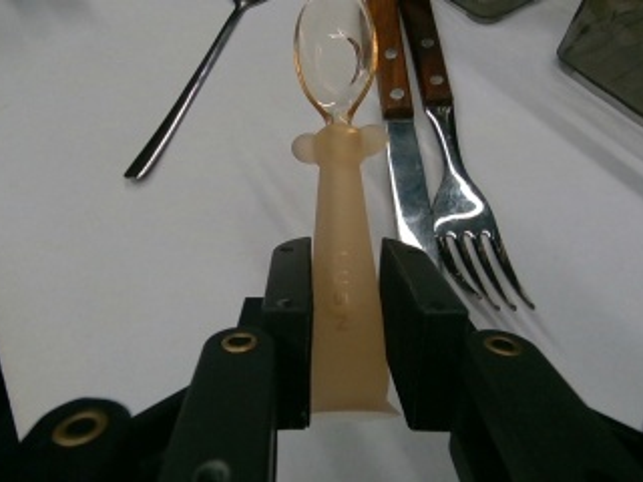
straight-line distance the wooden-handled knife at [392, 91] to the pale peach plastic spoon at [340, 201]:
11.4 cm.
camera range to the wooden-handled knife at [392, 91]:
19.6 cm.
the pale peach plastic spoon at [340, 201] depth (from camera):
10.2 cm.
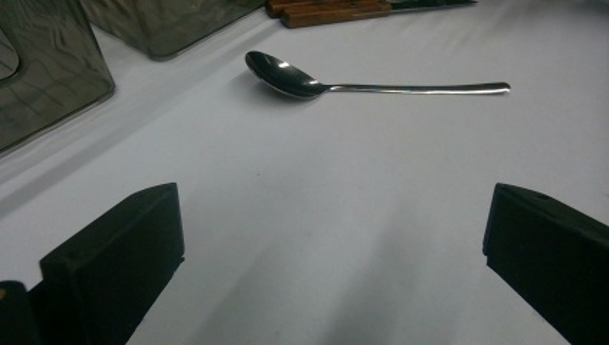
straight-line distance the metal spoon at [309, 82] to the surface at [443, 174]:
9.5 cm.
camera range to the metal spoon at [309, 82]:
19.2 cm.
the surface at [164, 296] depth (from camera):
11.8 cm.
